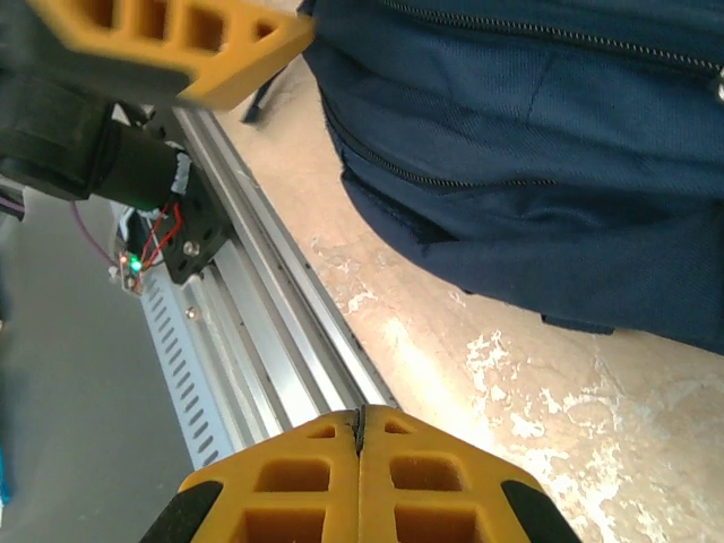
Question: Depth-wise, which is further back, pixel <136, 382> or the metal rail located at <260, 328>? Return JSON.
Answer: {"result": "pixel <136, 382>"}

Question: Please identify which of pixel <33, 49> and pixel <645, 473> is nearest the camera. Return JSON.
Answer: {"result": "pixel <33, 49>"}

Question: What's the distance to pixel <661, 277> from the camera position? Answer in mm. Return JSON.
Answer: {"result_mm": 144}

